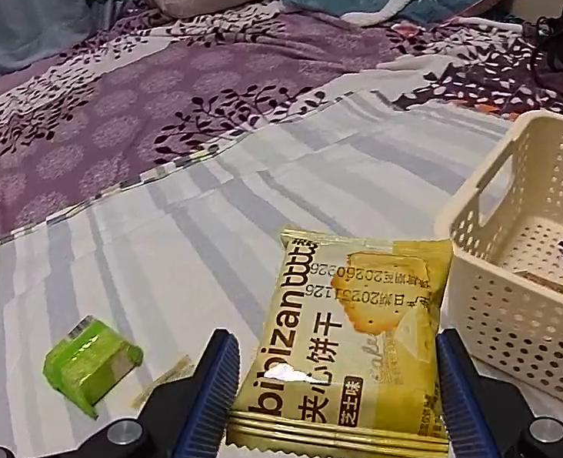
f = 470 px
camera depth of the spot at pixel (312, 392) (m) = 0.106
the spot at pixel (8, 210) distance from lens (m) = 0.695
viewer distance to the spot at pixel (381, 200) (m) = 0.457
